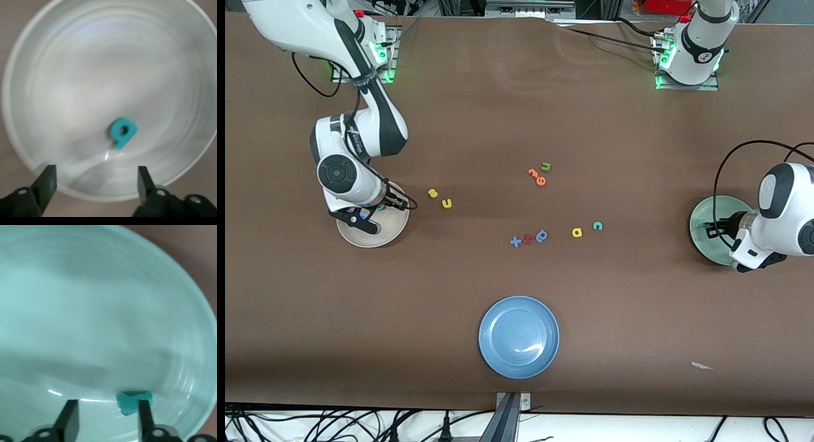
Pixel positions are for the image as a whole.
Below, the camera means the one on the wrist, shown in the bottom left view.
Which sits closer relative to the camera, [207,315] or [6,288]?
[207,315]

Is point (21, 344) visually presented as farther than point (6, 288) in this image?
Yes

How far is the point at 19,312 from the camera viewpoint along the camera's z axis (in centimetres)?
16.4

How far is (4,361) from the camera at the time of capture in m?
0.184

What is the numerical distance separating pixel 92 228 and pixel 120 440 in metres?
0.166

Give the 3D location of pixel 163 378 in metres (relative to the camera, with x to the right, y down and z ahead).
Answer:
(0.040, 0.033, 0.177)

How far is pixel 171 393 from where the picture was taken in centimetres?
18.0

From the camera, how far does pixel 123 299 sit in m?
0.152

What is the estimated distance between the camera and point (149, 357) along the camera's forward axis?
17.1 centimetres

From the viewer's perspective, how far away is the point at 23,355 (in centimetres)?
18.1

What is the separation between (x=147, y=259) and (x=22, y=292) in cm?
8.1

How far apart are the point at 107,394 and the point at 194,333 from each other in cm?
8.4

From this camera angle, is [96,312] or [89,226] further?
[96,312]

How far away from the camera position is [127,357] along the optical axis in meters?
0.174

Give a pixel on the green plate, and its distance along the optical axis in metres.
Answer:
[46, 294], 0.155 metres

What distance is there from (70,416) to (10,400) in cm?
8.1

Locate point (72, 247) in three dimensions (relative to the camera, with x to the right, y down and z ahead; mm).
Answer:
(-20, -49, 136)

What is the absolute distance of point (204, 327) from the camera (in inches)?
5.39
